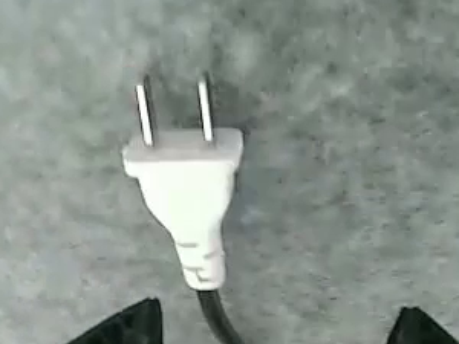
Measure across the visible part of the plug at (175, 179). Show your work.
Real size ≈ 2.3 cm
Opposite edges: (127, 173), (233, 188)
Size in the image = √((233 − 127)² + (188 − 173)²) = 107 px
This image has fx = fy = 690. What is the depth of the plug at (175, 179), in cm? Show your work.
Depth = focal length × real size / size in the image = 690 × 2.3 / 107 = 14.8 cm
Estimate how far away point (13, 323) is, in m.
0.204
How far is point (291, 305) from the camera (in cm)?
18.9
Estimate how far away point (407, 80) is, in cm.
13.9
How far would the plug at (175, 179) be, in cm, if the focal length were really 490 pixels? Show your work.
Depth = focal length × real size / size in the image = 490 × 2.3 / 107 = 10.5 cm
